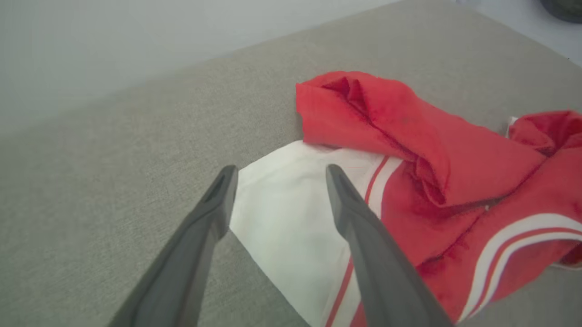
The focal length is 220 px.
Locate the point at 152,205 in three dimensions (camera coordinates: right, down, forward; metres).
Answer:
(-0.118, 0.042, 0.188)

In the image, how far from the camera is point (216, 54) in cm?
50.7

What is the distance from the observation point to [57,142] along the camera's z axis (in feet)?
0.780

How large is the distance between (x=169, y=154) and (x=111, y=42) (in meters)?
0.334

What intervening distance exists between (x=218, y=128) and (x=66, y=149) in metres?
0.166

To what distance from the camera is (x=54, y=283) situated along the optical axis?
0.508 ft

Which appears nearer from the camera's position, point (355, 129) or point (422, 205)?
point (422, 205)

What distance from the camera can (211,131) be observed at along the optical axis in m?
0.234

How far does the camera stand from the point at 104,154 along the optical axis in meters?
0.222

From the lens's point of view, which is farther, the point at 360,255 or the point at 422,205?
the point at 422,205

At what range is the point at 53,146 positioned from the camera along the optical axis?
0.235m

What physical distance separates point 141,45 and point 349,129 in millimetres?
447

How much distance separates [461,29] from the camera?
1.229ft

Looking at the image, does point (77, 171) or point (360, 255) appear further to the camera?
point (77, 171)

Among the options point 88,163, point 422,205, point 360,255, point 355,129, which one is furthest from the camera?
point 88,163

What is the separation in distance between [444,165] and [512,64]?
0.319 meters

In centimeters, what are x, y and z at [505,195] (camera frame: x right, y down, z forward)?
(16.1, 2.9, 16.0)

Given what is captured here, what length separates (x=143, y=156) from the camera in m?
0.218

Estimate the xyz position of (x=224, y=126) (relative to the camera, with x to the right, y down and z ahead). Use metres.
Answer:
(-0.070, -0.033, 0.238)

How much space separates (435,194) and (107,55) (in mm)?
546

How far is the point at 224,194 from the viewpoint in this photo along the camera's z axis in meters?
0.086

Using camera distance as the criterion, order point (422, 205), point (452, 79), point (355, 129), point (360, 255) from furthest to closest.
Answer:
point (452, 79) > point (355, 129) > point (422, 205) > point (360, 255)

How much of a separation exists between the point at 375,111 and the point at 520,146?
120 millimetres
